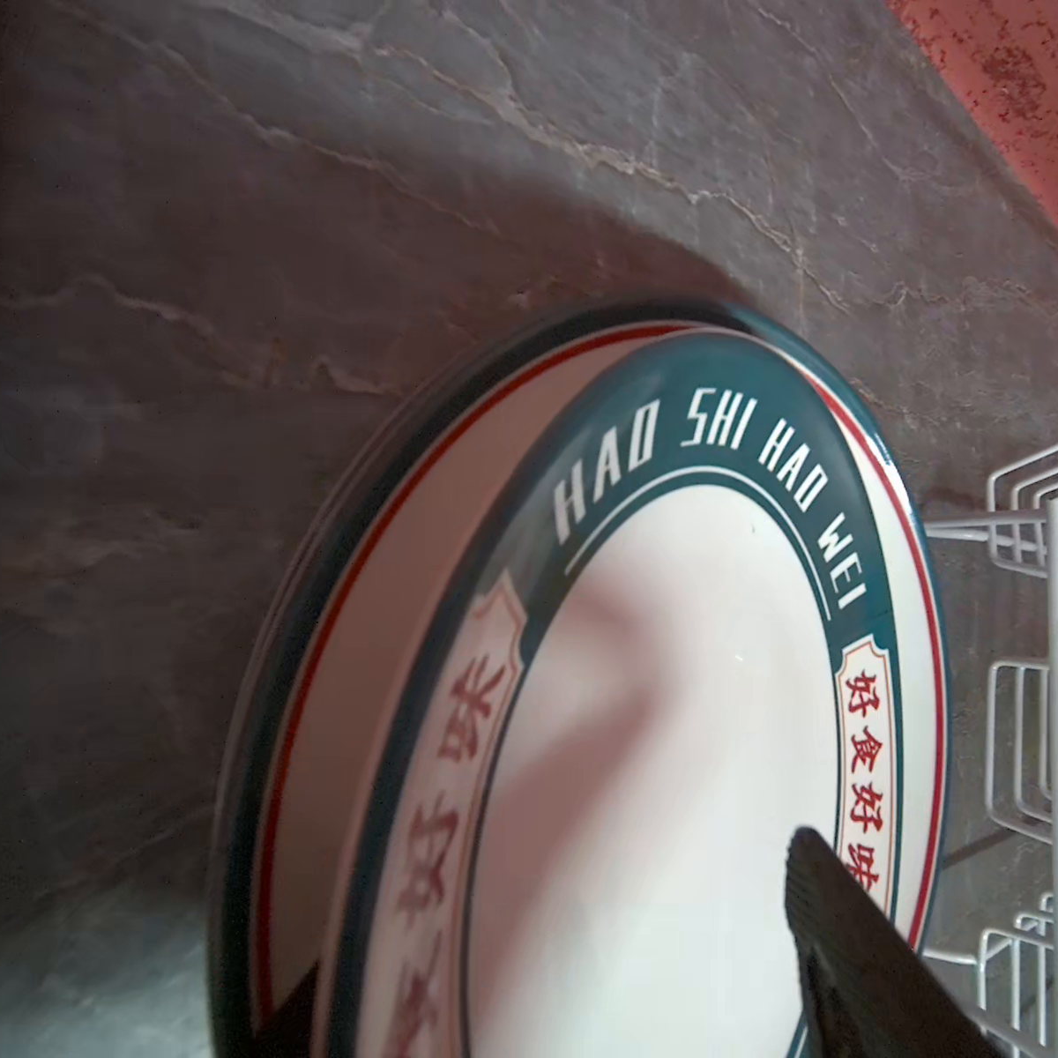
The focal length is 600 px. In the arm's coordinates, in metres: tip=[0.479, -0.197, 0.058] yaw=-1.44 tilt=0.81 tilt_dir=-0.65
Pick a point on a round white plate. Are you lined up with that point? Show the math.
Round white plate: pixel (719, 457)
Spot straight below the gripper: (486, 789)
Gap right in the image ≈ 0.042 m
Gap up in the image ≈ 0.068 m
Image right, in the arm's axes = (cos(yaw), sin(yaw)) = (cos(-1.44), sin(-1.44)) = (0.130, -0.991)
Image up, in the arm's axes = (-sin(yaw), cos(yaw)) = (0.991, 0.130)
Move = gap right × image right + gap up × image up = 0.042 × (0.130, -0.991) + 0.068 × (0.991, 0.130) = (0.073, -0.033) m
New position = tip + move = (0.479, -0.197) + (0.073, -0.033) = (0.552, -0.230) m
Distance to move = √(0.073² + (-0.033)²) = 0.080 m
Lined up (within 0.02 m)? 0.080 ≥ 0.02, so no
